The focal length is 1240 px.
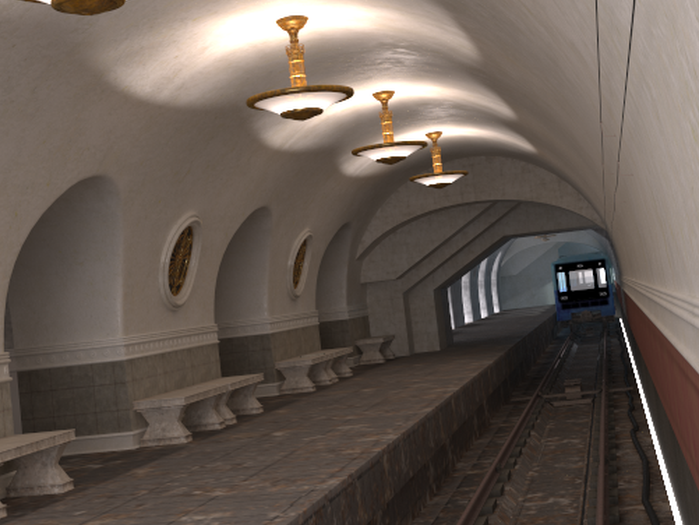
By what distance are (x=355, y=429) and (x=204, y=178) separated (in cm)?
385

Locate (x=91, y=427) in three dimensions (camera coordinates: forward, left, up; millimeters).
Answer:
(13787, 2846, -1818)

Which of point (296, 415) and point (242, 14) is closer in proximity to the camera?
point (242, 14)

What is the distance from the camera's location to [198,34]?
11119 millimetres

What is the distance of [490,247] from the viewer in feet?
93.4

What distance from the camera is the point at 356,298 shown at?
1043 inches

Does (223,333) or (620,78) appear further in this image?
(223,333)

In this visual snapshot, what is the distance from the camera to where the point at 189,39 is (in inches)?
440

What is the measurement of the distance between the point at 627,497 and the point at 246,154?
6330mm

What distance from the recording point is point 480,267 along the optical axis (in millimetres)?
54041

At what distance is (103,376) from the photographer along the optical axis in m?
13.8

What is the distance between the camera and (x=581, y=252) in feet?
209

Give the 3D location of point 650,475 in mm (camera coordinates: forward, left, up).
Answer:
(14300, -3462, -2438)

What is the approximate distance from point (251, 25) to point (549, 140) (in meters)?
6.46

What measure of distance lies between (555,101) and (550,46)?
3177mm

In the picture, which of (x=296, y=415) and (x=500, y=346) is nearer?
(x=296, y=415)

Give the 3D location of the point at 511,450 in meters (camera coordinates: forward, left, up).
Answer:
(17.00, -2.21, -2.55)

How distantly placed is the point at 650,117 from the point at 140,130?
8932mm

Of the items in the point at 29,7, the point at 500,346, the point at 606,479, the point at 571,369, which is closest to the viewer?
the point at 29,7

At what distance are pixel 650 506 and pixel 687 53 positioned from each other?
10.3 m

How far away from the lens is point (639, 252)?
938cm

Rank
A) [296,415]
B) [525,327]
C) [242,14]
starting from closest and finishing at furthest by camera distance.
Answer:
[242,14], [296,415], [525,327]

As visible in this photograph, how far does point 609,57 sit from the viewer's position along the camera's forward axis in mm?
4756
